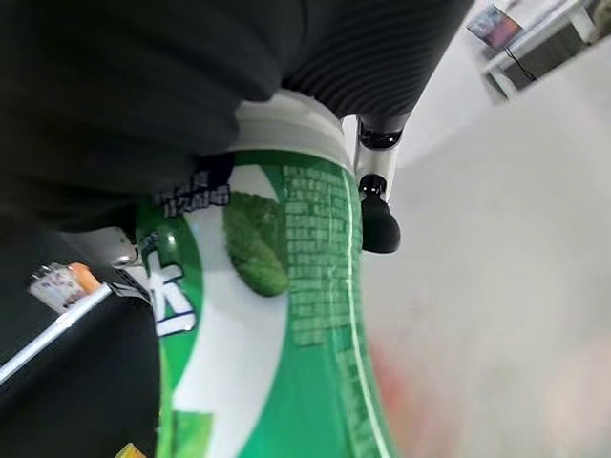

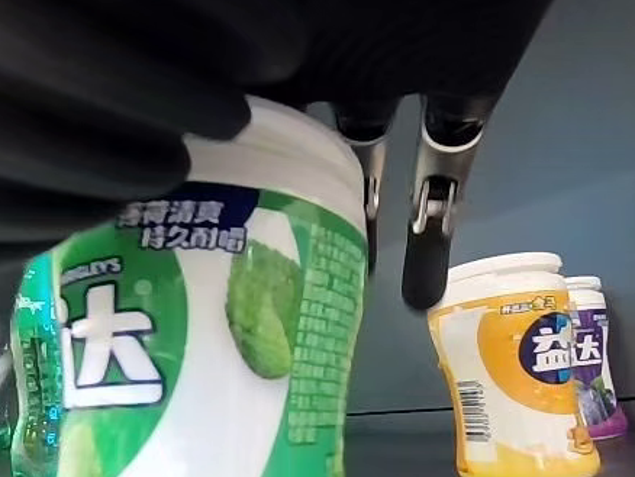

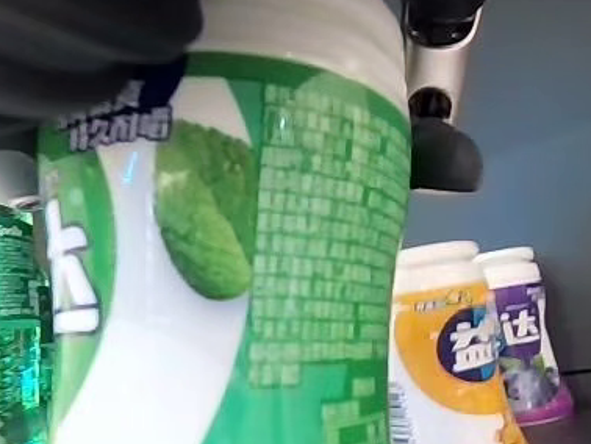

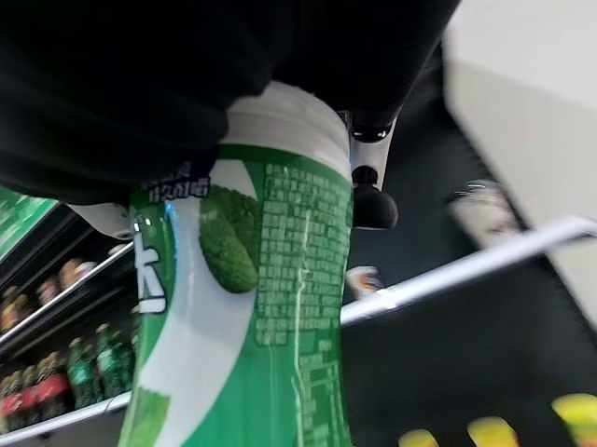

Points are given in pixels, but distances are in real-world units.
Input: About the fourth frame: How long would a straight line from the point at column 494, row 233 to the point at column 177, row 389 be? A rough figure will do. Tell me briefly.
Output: roughly 24 inches
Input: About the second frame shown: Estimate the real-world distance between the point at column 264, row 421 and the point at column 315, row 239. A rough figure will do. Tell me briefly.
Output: 1 inch
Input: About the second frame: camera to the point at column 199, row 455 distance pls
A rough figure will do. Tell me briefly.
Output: 2 inches.
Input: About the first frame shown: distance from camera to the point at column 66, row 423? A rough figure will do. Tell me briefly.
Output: Approximately 30 inches.
